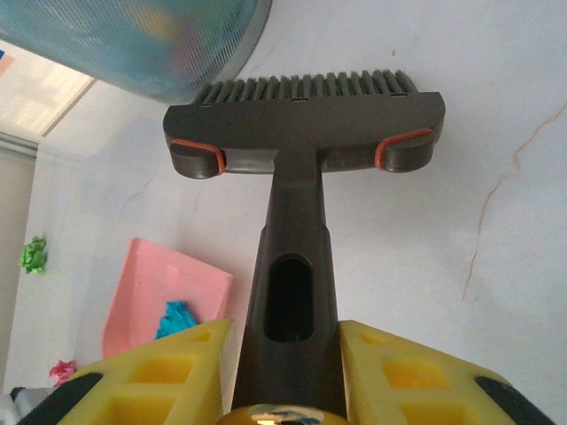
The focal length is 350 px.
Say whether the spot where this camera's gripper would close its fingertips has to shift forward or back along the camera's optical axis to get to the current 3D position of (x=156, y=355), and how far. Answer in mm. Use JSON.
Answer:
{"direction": "back", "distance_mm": 22}

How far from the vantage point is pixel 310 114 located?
0.558ft

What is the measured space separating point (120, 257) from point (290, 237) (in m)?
0.410

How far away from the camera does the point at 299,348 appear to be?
0.078 metres

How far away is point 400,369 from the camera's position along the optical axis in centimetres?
7.2

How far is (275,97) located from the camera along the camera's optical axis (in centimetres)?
19.3

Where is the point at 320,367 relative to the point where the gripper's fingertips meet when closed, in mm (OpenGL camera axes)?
(7, 0, 19)

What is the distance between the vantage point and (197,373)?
0.065 metres

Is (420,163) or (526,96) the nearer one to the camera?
(420,163)

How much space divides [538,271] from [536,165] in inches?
2.26

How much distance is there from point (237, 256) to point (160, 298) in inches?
4.21

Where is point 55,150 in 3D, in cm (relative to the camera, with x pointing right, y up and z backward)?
(-47.0, 13.0, -71.6)

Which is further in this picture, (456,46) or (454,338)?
(456,46)

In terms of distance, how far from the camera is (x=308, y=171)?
0.136 metres

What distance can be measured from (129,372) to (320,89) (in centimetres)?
16.9

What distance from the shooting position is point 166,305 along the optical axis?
1.127ft

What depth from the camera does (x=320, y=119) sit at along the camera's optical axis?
0.545ft

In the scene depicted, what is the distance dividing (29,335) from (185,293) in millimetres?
444

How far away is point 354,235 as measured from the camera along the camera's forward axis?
0.813 ft

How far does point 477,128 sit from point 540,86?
37mm

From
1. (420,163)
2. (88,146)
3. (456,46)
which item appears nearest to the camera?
(420,163)

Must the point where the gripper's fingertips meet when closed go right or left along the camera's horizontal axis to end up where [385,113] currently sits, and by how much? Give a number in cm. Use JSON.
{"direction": "right", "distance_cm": 4.8}

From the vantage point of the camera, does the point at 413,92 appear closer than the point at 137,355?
No

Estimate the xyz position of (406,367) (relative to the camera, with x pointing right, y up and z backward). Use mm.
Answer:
(26, -32, -71)

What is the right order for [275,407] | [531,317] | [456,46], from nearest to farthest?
[275,407] → [531,317] → [456,46]

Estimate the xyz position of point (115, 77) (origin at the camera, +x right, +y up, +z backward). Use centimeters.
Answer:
(-16.7, 13.6, -34.8)

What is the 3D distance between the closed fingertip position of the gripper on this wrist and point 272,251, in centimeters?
2.4
